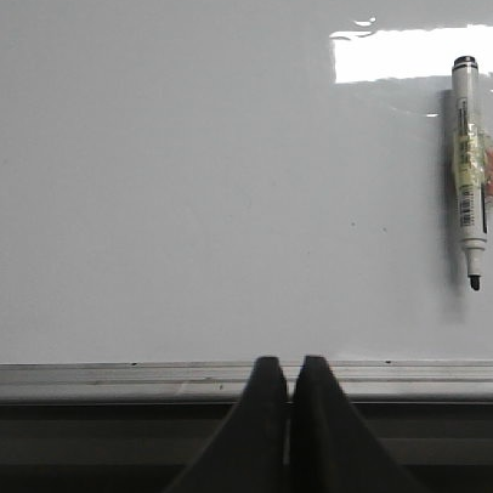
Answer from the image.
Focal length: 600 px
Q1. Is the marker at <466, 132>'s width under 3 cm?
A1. Yep.

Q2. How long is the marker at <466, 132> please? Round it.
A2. About 13 cm.

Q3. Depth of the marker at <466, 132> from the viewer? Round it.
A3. About 33 cm.

